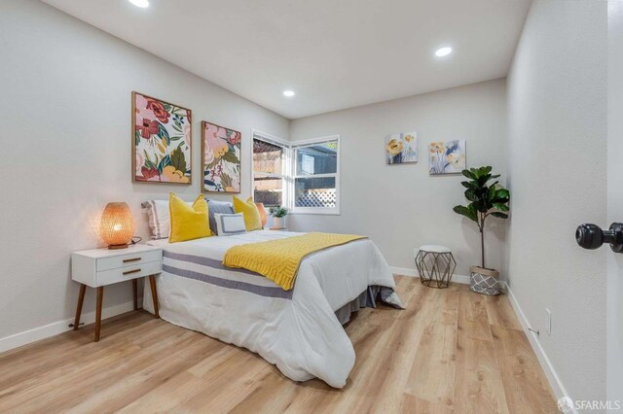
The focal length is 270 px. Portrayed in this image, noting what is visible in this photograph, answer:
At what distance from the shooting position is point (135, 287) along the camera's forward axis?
104 inches

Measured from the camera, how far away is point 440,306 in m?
2.75

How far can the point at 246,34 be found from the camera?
8.11 feet

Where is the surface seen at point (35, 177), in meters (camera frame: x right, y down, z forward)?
(-2.07, -0.22, 2.05)

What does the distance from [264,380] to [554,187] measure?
1989 mm

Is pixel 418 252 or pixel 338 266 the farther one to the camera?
pixel 418 252

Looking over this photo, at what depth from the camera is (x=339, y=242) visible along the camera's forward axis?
2377mm

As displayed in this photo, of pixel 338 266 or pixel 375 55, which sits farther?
pixel 375 55

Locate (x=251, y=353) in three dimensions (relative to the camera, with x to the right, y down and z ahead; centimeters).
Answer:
(-42, 102, 191)

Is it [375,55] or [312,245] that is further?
[375,55]

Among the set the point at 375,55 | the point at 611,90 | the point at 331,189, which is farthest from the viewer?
the point at 331,189

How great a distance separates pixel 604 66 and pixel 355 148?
337 centimetres

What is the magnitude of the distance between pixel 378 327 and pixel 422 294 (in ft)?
3.53

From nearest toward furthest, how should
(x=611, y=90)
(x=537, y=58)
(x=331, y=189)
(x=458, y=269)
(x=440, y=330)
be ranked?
1. (x=611, y=90)
2. (x=537, y=58)
3. (x=440, y=330)
4. (x=458, y=269)
5. (x=331, y=189)

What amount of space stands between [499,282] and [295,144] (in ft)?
11.9

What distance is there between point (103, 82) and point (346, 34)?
7.21 ft

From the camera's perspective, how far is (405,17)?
2.24m

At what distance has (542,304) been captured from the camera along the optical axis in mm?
1729

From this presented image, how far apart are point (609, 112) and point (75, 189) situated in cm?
311

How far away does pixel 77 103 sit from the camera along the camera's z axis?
2.26 metres

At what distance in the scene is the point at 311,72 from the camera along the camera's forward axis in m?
3.17

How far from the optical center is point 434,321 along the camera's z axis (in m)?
2.41

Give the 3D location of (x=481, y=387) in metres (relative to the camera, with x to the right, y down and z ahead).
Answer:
(0.95, 1.01, 1.53)
